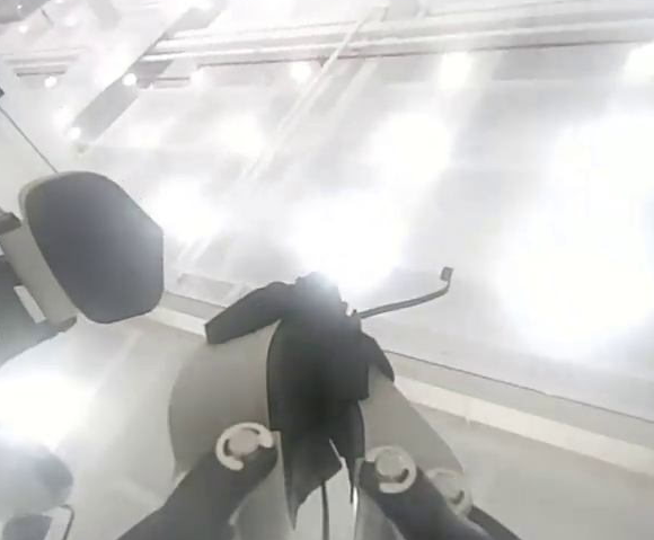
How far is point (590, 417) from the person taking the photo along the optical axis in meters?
2.248

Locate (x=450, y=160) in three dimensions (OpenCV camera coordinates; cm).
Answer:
(88.8, -74.0, 375.2)

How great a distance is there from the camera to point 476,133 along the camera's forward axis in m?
3.873

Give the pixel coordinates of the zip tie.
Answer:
(413, 295)

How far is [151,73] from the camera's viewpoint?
6.267 meters

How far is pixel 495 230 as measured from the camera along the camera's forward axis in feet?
10.549

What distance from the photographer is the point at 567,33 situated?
13.244 feet

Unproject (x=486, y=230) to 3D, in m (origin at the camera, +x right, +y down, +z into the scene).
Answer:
(1.007, -0.214, 3.226)

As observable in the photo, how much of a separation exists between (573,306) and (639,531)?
1.174 m

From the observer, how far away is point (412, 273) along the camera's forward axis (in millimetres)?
3219

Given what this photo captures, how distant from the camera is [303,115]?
15.326 ft

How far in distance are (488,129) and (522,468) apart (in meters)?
2.447

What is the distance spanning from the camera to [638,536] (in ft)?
7.635
